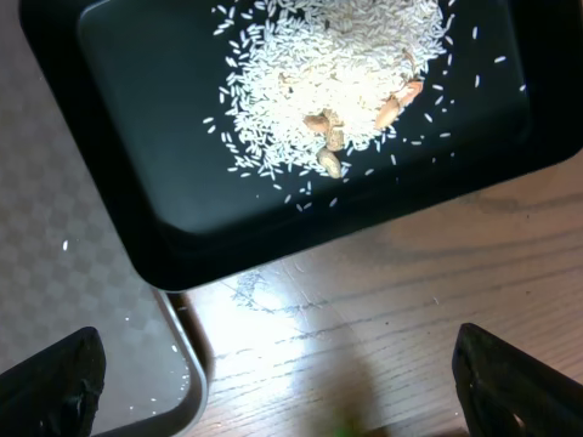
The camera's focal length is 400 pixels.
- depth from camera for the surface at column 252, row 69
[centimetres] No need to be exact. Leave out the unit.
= 24
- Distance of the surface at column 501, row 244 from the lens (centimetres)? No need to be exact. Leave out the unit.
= 28
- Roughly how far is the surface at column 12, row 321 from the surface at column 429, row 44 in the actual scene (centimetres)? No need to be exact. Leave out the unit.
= 34
